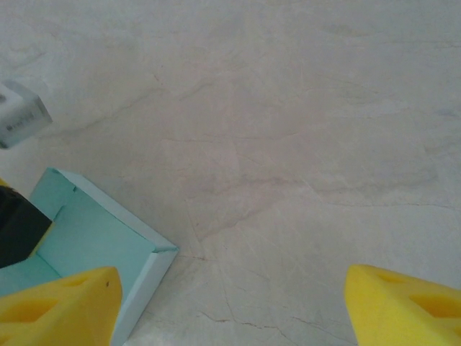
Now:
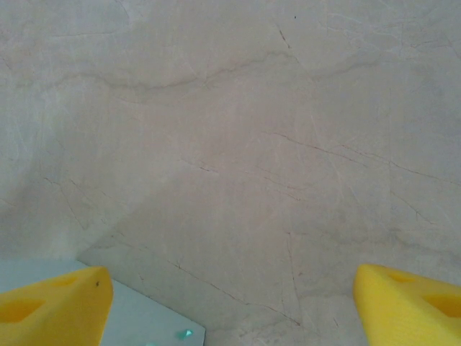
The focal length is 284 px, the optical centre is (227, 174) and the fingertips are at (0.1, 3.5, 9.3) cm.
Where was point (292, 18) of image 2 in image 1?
[160, 67]
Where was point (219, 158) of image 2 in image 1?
[130, 165]
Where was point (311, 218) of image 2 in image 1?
[196, 185]
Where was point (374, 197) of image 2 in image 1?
[229, 159]
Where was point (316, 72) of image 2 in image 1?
[181, 95]
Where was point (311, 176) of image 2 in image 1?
[190, 159]
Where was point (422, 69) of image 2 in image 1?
[236, 81]
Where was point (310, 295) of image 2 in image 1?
[206, 236]
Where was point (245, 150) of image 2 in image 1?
[146, 155]
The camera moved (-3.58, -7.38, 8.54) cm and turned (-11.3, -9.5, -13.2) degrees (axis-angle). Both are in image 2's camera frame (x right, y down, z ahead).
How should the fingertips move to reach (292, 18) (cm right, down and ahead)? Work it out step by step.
In image 1: (160, 67)
Lens distortion: small
Without the rotation = (160, 67) rotated by (11.3, 9.5, 13.2) degrees = (239, -8)
Parallax in x = 239 - 292 = -53 px
Pixels from centre = 239 - 227 = 12 px
Depth = (focal length × move right - pixels from centre × move ahead) / parallax = (284 × (-3.58) - 12 × 8.54) / (-53) = (-1016.72 - 102.48) / (-53) = -1119.2 / (-53) = 21.1 cm
Right of the camera = (x - centre x) × depth / focal length = (292 - 227) × 21.1 / 284 = 4.8 cm
Down from the camera = (y - centre y) × depth / focal length = (18 - 174) × 21.1 / 284 = -11.6 cm
Offset = (right, down, depth) - fingertips = (4.8, -11.6, 21.1) - (0.1, 3.5, 9.3) = (4.7, -15.1, 11.8) cm
Is that point where the fingertips would close? no
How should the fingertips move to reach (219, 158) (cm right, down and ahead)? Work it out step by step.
In image 1: (130, 165)
Lens distortion: small
Without the rotation = (130, 165) rotated by (11.3, 9.5, 13.2) degrees = (189, 93)
Parallax in y = 93 - 158 = -65 px
Pixels from centre = 93 - 174 = -81 px
Depth = (focal length × move down - pixels from centre × move ahead) / parallax = (284 × (-7.38) - (-81) × 8.54) / (-65) = (-2095.92 - (-691.74)) / (-65) = -1404.18 / (-65) = 21.6 cm
Right of the camera = (x - centre x) × depth / focal length = (219 - 227) × 21.6 / 284 = -0.6 cm
Down from the camera = (y - centre y) × depth / focal length = (158 - 174) × 21.6 / 284 = -1.2 cm
Offset = (right, down, depth) - fingertips = (-0.6, -1.2, 21.6) - (0.1, 3.5, 9.3) = (-0.7, -4.7, 12.3) cm
Is that point where the fingertips would close? no
